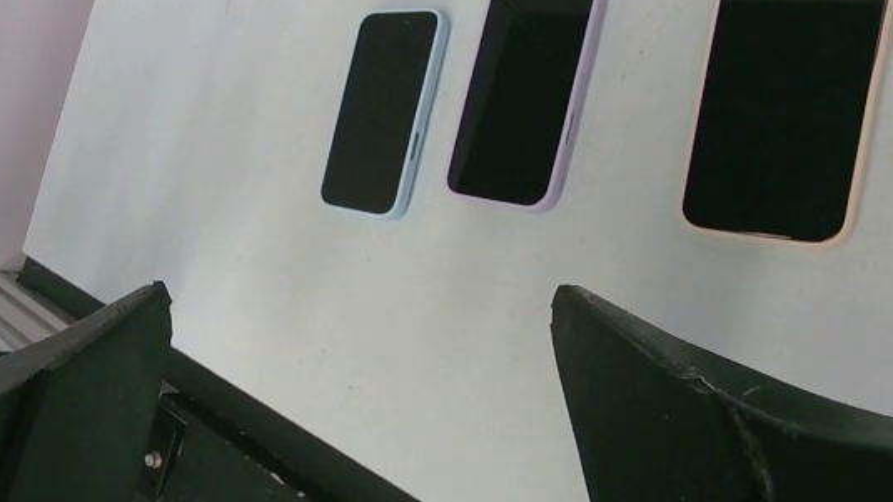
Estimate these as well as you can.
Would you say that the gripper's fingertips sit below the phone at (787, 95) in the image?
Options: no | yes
yes
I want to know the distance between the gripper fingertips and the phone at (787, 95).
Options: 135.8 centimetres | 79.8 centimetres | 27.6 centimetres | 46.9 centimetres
27.6 centimetres
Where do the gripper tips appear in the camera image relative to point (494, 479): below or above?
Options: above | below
above
